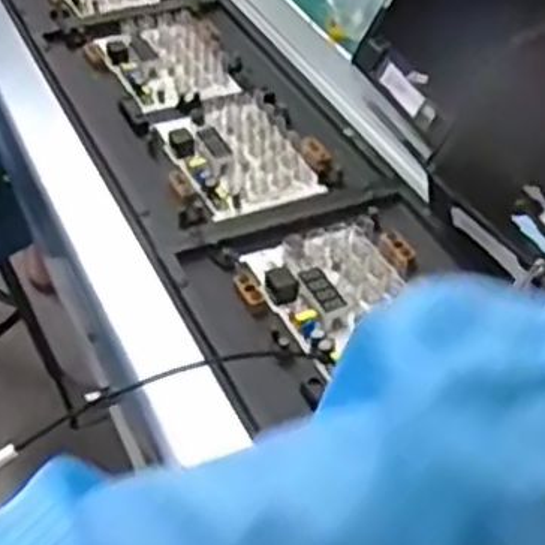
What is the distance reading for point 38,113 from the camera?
4.213ft

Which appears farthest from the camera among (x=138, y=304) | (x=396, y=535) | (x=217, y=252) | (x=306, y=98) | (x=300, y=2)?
(x=138, y=304)

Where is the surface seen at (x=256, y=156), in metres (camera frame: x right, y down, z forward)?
(-0.012, -0.089, 0.734)

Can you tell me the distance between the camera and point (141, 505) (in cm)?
27.3

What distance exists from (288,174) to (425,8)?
0.176 m

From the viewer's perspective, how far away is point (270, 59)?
2.796ft

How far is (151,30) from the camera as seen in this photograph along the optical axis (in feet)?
2.894

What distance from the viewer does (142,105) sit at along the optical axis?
0.792m

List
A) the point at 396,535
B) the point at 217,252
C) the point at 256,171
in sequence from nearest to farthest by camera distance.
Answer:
1. the point at 396,535
2. the point at 217,252
3. the point at 256,171

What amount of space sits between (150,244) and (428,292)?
0.419m

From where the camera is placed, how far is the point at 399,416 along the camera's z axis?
0.229m

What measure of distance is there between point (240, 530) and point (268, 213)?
0.466 metres

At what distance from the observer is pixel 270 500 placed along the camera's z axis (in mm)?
245

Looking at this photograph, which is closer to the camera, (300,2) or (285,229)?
(285,229)

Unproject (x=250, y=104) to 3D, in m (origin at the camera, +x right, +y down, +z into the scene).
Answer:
(-0.018, -0.138, 0.784)

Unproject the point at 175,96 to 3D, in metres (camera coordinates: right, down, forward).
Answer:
(-0.082, -0.150, 0.810)

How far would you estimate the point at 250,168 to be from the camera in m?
0.722

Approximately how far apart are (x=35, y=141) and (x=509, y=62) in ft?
2.694

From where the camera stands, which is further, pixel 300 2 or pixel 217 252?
pixel 300 2

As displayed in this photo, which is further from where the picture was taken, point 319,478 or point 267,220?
point 267,220

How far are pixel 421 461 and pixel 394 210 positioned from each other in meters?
0.480

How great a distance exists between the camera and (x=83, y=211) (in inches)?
54.67
